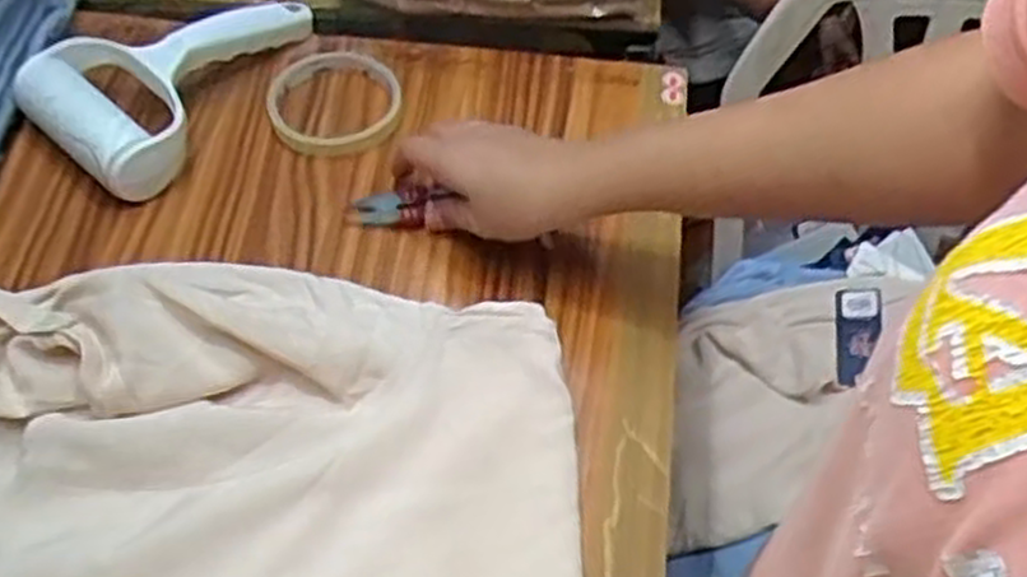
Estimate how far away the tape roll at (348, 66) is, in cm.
64.1
